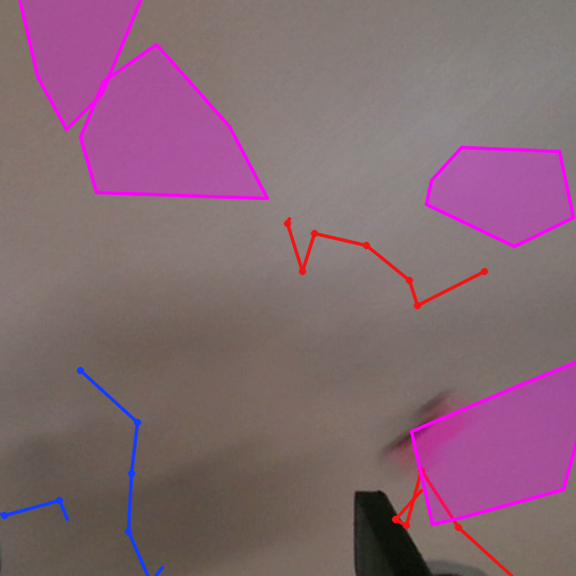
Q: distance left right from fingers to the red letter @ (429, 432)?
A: 10 centimetres to the right
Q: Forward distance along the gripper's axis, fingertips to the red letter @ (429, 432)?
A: 9 centimetres
